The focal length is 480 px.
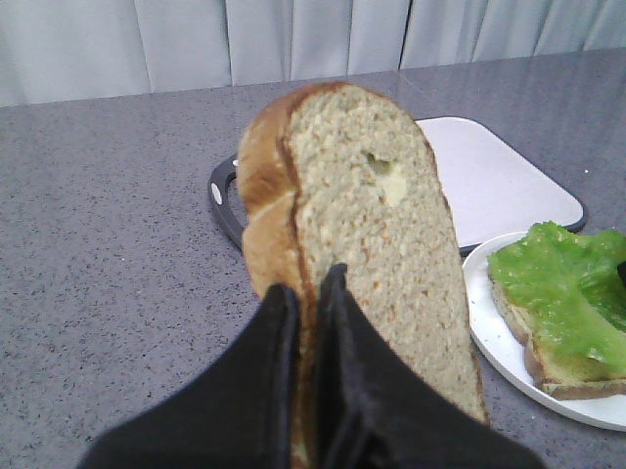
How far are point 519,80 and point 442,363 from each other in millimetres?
723

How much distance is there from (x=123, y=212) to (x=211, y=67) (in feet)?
1.019

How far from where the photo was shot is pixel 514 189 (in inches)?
20.05

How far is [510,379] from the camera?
32.0 centimetres

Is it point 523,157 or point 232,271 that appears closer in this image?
point 232,271

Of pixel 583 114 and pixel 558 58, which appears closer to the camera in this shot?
pixel 583 114

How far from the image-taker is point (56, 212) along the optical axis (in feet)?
1.523

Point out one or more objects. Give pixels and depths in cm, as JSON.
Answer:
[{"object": "bread", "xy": [362, 225], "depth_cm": 14.2}, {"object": "lettuce", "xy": [562, 278], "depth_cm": 35.3}]

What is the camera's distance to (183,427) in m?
0.060

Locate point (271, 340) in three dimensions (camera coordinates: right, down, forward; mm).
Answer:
(-8, 24, 91)

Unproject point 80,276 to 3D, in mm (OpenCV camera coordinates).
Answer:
(-192, 52, 399)

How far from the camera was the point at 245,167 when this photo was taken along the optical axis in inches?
5.19

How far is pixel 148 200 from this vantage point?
0.482 metres

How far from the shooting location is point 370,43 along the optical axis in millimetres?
753

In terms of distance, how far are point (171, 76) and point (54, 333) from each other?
435 mm

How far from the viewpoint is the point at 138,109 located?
64.5 centimetres

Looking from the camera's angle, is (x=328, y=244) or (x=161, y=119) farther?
(x=161, y=119)

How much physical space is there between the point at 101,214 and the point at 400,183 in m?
0.382
